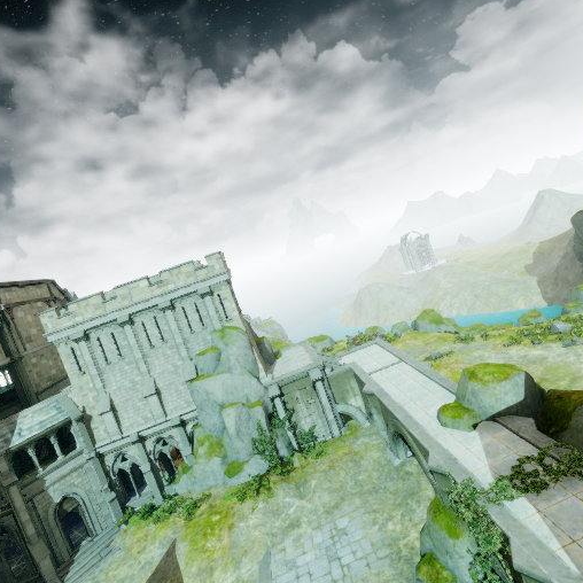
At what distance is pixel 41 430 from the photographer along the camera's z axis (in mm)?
26197

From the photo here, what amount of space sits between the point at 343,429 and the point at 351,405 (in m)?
1.95

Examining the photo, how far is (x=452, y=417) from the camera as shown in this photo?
17891mm

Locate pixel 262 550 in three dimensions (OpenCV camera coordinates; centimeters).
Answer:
(-163, 1450, 2147)

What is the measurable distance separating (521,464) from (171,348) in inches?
919

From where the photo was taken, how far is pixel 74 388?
28.3 metres

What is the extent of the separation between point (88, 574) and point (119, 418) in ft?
30.8

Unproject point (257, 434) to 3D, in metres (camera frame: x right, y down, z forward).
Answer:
(-2.45, 10.38, 27.40)

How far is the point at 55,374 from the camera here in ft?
110

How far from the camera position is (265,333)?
73849 millimetres

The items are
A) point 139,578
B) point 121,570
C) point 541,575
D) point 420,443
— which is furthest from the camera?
point 121,570

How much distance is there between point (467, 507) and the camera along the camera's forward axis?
14.8m

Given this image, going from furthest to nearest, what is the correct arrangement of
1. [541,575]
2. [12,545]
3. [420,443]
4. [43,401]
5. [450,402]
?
1. [12,545]
2. [43,401]
3. [450,402]
4. [420,443]
5. [541,575]

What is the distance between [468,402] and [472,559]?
6345 millimetres

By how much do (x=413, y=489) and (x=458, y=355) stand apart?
18154 millimetres

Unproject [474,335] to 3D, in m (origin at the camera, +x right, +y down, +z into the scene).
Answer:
(19.85, 4.77, 39.72)

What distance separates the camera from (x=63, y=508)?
26.6 meters

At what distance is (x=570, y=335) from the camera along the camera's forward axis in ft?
106

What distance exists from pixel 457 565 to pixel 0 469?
87.4 ft

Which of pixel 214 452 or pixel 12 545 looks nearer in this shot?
pixel 214 452

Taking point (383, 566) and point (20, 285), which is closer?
point (383, 566)

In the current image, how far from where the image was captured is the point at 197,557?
22259mm

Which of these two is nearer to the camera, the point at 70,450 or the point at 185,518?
the point at 185,518
